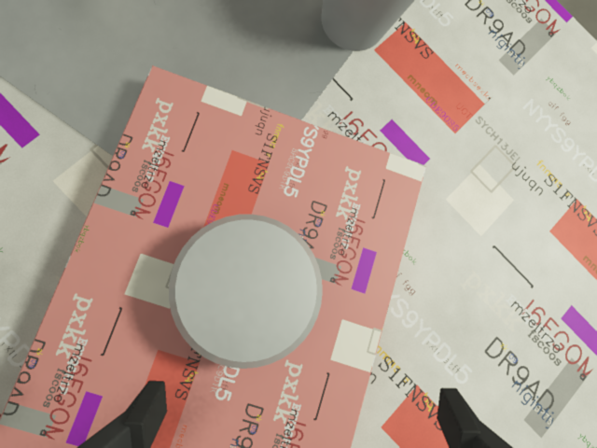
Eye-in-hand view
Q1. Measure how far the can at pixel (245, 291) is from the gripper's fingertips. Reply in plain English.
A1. Approximately 8.5 cm.

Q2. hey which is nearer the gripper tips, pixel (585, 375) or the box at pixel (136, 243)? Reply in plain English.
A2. The box at pixel (136, 243) is nearer.

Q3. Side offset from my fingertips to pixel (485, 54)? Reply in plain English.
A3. Just about 14.9 cm to the right.

